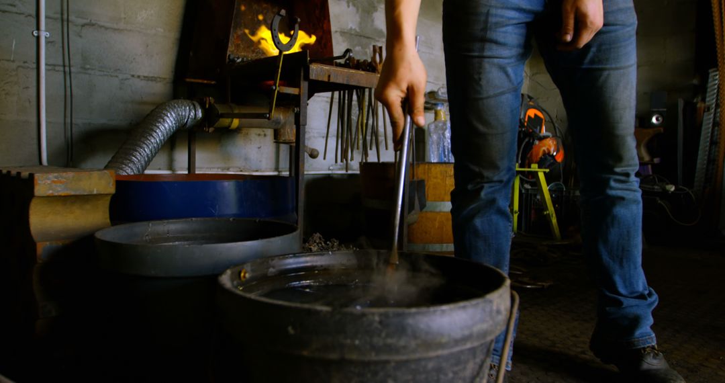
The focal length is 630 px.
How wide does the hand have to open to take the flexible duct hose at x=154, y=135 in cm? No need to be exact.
~10 cm
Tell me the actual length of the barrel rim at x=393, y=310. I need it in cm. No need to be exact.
~38 cm
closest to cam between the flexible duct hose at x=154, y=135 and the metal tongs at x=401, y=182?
the metal tongs
